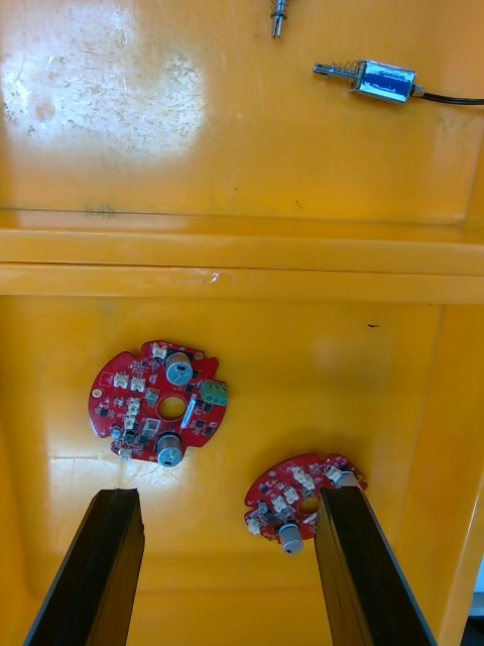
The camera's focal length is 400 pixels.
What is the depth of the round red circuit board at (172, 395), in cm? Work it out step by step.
Real size ≈ 9.1 cm
Edges: (90, 416), (223, 383)
Apparent size = √((223 − 90)² + (416 − 383)²) = 137 px
Distance = focal length × real size / apparent size = 400 × 9.1 / 137 = 26.6 cm
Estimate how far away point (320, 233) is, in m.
0.200
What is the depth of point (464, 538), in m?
0.247
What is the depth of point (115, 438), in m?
0.264
